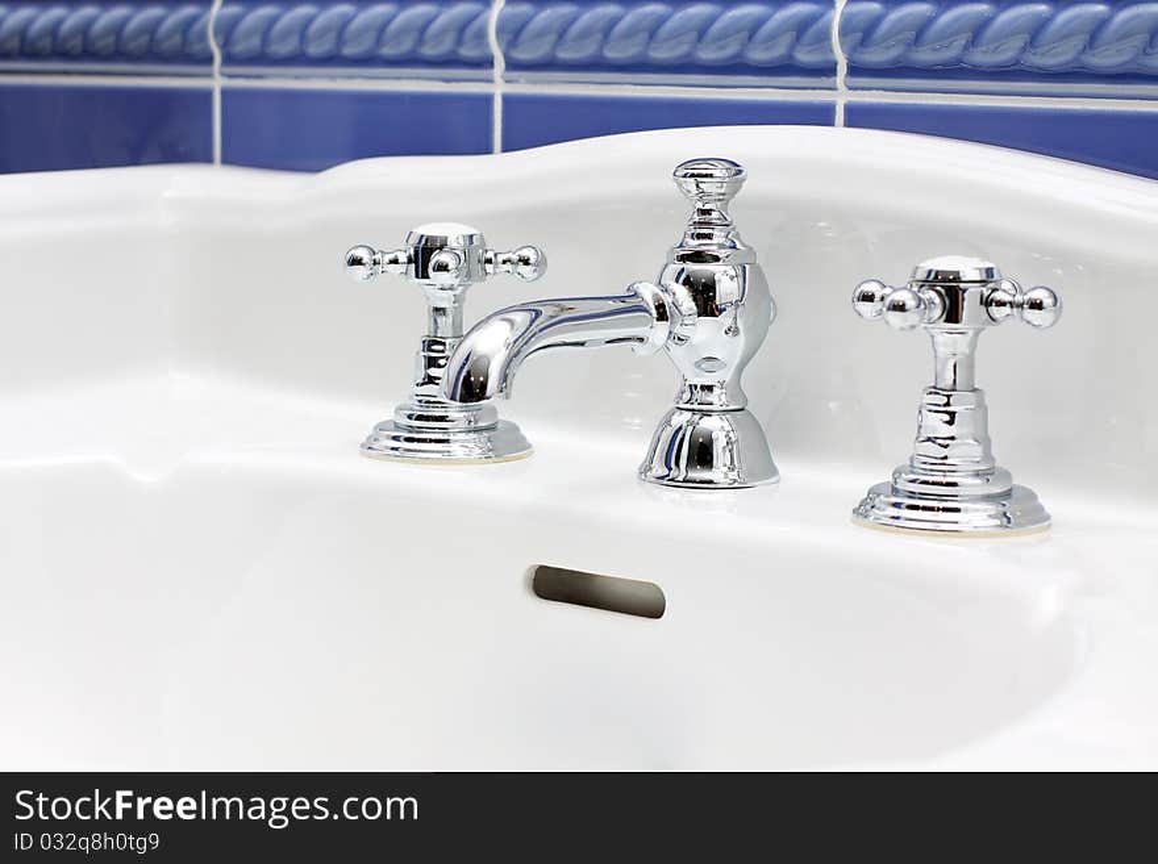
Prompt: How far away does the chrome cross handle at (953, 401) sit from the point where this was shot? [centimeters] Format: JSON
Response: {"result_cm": 85.5}

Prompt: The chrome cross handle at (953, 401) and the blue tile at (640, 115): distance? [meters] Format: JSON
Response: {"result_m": 0.252}

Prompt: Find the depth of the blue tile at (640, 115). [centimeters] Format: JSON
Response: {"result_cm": 105.2}

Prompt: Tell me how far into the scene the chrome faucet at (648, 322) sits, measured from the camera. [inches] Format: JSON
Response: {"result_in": 35.3}

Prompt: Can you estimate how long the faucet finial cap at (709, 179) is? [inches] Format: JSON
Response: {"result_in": 1.0}

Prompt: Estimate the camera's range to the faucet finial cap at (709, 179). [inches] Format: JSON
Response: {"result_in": 35.4}

